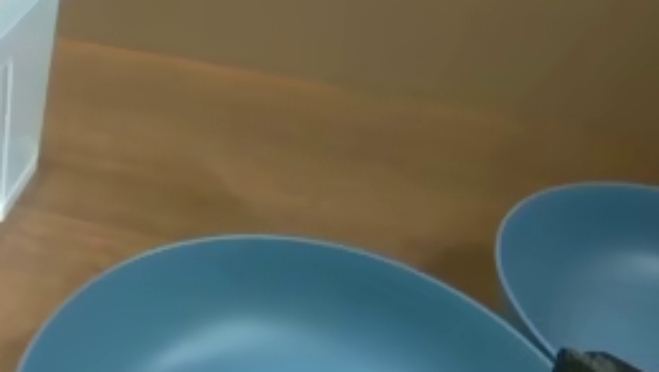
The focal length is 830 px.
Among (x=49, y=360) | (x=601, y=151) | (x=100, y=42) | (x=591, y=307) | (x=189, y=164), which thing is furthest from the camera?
(x=100, y=42)

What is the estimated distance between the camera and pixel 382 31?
0.62 meters

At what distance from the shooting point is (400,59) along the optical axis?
2.062 ft

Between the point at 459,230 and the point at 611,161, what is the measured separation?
0.16m

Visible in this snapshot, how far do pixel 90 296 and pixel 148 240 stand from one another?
0.10m

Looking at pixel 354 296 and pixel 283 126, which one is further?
pixel 283 126

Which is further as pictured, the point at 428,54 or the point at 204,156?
the point at 428,54

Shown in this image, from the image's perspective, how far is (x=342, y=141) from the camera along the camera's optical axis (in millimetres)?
538

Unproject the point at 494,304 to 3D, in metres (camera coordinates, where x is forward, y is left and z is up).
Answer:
(0.426, -0.076, -0.055)

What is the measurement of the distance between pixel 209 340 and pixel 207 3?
327mm

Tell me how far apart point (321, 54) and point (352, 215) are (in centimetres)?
20.0

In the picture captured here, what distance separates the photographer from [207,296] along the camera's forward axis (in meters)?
0.35

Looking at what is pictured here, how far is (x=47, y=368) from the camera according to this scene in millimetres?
286

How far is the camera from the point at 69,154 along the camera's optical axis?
0.46 meters

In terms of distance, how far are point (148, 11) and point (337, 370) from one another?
35.7cm

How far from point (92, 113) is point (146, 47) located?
13.9 cm

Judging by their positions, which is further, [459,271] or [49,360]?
[459,271]

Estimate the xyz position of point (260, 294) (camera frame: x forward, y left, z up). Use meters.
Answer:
(0.365, 0.031, -0.046)

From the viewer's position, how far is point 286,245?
362 mm

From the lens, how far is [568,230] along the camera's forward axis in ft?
1.45

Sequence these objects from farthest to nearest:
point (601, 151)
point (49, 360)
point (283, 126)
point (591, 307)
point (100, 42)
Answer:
point (100, 42)
point (601, 151)
point (283, 126)
point (591, 307)
point (49, 360)

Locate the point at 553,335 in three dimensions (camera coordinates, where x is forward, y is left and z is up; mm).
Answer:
(411, -98, -66)

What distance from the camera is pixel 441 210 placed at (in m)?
0.49
